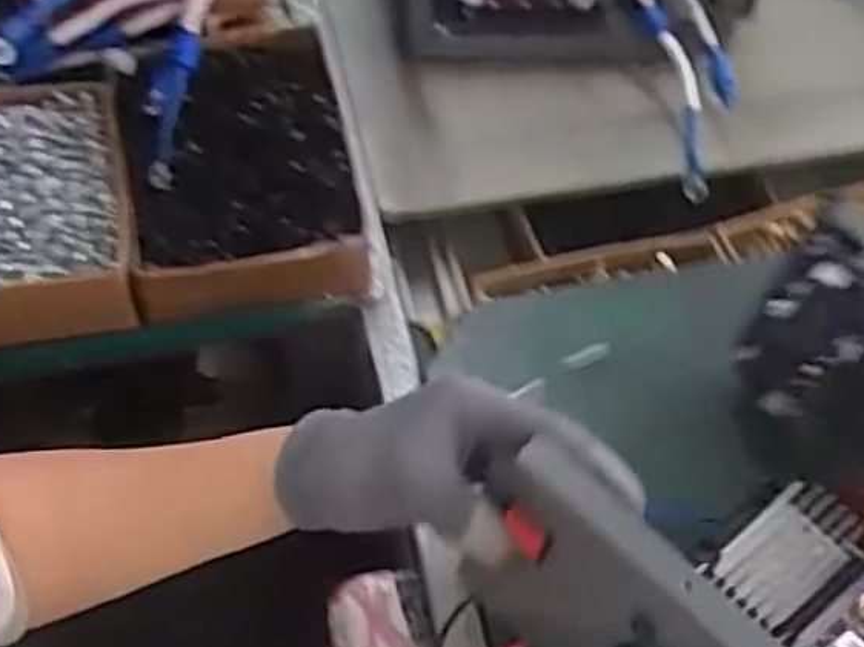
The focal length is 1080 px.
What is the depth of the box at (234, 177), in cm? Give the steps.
Edge pixels: (222, 45), (254, 307)
Actual size: about 15.4 cm
Size in pixels = sqrt((254 - 222)^2 + (307 - 45)^2) = 264 px
Distance = focal length * actual size / size in pixels = 1080 * 15.4 / 264 = 63.0 cm
